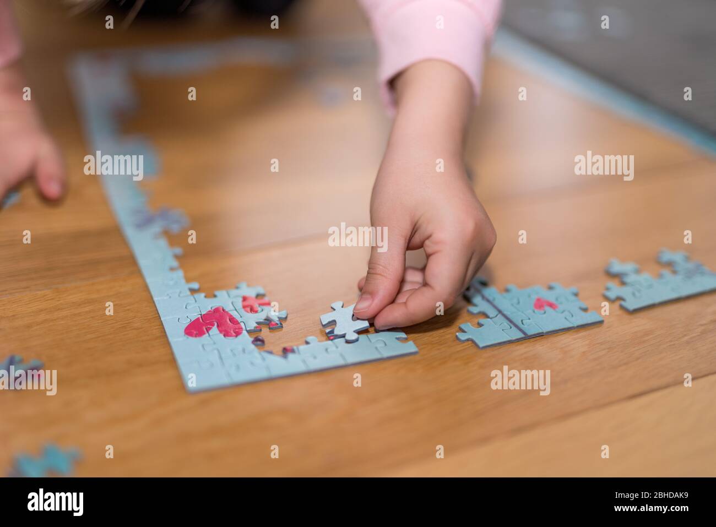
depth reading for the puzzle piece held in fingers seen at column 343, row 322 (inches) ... 26.0
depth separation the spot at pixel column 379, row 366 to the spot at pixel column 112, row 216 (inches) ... 6.0
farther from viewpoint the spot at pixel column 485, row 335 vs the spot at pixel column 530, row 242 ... spot at pixel column 530, row 242
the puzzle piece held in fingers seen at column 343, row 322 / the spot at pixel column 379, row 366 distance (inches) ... 1.6
